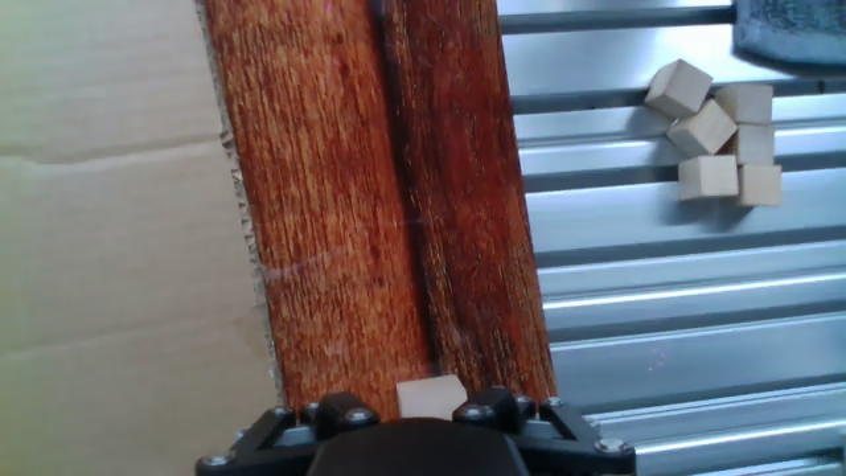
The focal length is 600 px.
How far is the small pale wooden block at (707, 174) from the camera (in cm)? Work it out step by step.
Real span ~ 1.9 cm
Opposite edges: (706, 156), (709, 195)
Apparent span = sqrt((709 - 706)**2 + (195 - 156)**2) = 39 px
Depth = focal length * real span / apparent span = 600 * 1.9 / 39 = 29.2 cm
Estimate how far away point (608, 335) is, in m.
0.31
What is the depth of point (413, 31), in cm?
29.2
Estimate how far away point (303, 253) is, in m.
0.29
